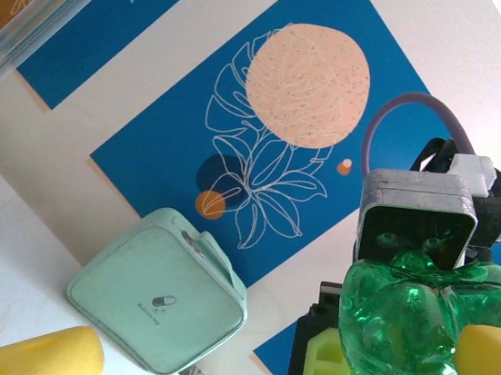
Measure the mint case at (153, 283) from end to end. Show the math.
Actual size ≈ 25.6 cm
Endpoints: (118, 240), (208, 351)
Size in pixels = √((208 - 118)² + (351 - 240)²) = 143 px
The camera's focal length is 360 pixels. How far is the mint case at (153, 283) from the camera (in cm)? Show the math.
Distance = focal length · actual size / size in pixels = 360 · 25.6 / 143 = 64.4 cm
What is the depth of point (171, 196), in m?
0.733
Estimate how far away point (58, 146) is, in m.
0.714
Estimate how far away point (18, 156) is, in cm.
71.6
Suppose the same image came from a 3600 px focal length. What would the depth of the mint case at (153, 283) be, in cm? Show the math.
Distance = focal length · actual size / size in pixels = 3600 · 25.6 / 143 = 644.5 cm
